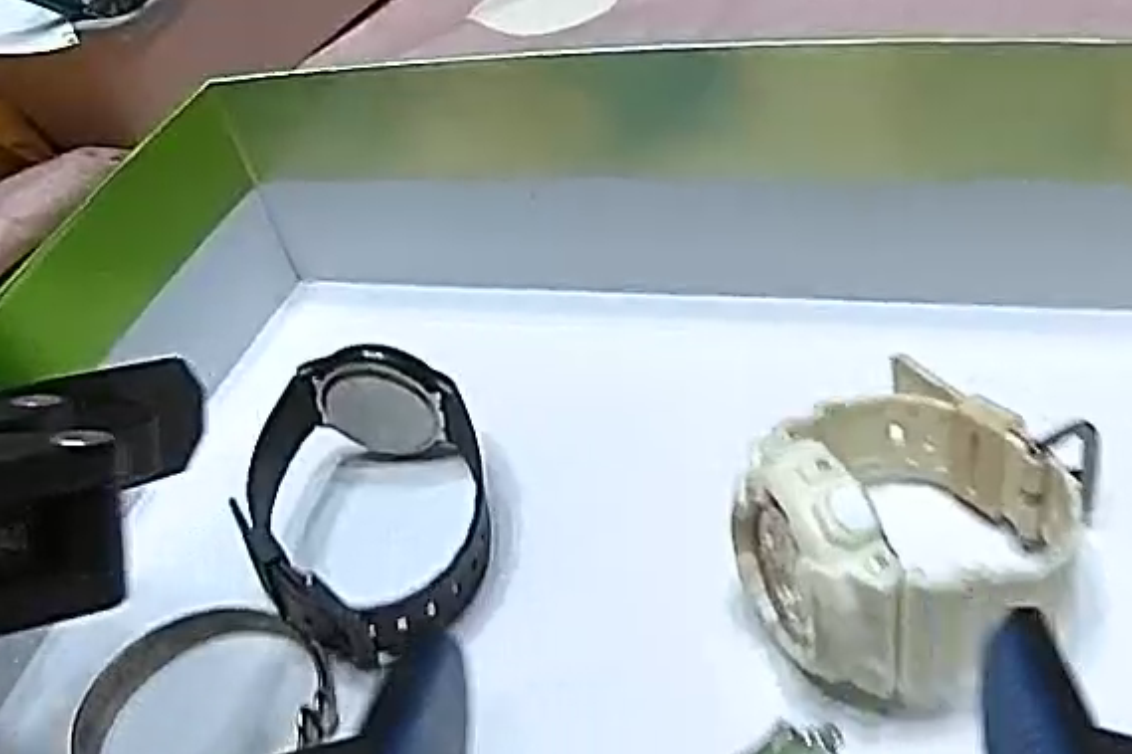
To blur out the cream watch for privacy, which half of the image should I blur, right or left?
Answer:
right
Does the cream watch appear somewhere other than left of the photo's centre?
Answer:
yes
